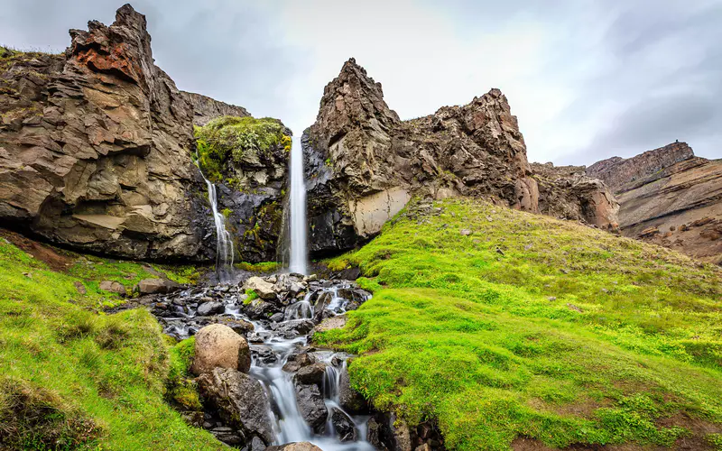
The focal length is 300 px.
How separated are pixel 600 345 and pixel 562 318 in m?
3.40

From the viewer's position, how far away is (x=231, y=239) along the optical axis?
33.2m

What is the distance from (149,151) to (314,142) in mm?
20384

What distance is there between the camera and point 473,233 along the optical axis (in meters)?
29.0

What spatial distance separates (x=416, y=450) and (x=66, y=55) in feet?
125

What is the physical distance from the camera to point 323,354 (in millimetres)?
11992

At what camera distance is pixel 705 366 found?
9.66m

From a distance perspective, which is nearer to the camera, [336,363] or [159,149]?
[336,363]

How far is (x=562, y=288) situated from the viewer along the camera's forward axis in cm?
1770

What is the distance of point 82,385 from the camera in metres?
5.70

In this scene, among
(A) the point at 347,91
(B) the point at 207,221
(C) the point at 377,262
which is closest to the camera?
(C) the point at 377,262

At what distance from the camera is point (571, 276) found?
19672 mm

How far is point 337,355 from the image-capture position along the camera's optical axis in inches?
455

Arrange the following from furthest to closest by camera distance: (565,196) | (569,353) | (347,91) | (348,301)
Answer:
(565,196)
(347,91)
(348,301)
(569,353)

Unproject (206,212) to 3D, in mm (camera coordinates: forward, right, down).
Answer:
(32031, -16793, -1420)

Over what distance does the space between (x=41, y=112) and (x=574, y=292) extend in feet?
124

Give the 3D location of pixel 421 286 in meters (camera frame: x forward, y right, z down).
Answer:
(19.59, 3.98, 4.04)

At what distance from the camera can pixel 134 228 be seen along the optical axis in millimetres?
25875

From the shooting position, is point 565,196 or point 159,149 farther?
point 565,196

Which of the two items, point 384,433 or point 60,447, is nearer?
point 60,447

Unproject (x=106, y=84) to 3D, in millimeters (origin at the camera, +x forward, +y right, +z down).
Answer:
(24875, -21406, -11901)

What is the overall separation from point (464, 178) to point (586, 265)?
864 inches

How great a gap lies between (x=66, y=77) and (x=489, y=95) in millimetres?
49964
